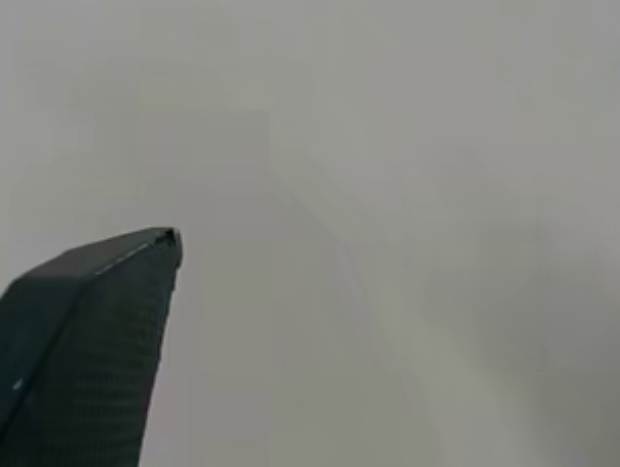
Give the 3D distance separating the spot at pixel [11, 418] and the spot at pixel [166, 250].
Approx. 4.0 cm.
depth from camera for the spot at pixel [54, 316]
Approx. 7.2 cm.
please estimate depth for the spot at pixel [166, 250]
Approx. 10.1 cm.
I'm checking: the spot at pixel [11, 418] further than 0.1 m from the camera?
No.
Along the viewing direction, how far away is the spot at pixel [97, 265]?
Approx. 8.2 cm.
